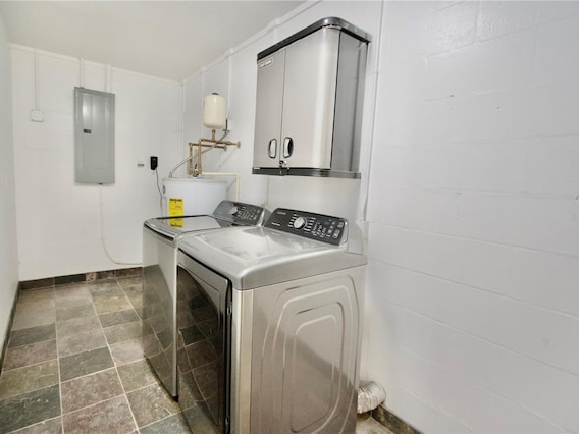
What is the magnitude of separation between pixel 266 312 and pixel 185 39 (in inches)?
92.3

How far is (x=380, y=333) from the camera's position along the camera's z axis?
1.51m

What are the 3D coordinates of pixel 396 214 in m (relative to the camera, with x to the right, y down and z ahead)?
(0.50, -0.01, 1.43)

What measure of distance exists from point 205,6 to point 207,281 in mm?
1808

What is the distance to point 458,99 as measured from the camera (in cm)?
121

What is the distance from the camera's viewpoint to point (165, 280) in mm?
1602

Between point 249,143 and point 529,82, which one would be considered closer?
point 529,82

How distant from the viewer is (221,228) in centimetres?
172

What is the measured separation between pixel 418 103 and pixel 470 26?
310mm

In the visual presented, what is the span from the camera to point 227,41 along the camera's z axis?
7.95 ft

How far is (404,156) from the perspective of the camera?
1.39 m

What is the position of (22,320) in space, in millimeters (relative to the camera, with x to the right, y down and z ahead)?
(-2181, 846, 2384)

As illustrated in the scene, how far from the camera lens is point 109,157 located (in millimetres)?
3189

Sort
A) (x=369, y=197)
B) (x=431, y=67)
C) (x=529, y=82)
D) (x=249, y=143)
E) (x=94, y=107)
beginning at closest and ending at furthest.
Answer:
1. (x=529, y=82)
2. (x=431, y=67)
3. (x=369, y=197)
4. (x=249, y=143)
5. (x=94, y=107)

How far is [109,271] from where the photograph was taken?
3391 mm

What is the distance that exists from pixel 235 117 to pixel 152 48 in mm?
984

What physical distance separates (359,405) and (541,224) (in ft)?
3.75

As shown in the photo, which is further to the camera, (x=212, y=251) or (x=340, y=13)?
(x=340, y=13)

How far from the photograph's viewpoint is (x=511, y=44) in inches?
42.1

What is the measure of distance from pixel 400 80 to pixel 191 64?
2344mm

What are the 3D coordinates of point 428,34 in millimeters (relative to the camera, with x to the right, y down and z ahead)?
(593, -783, 1297)

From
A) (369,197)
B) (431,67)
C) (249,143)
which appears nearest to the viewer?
(431,67)

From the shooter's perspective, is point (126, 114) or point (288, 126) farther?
point (126, 114)
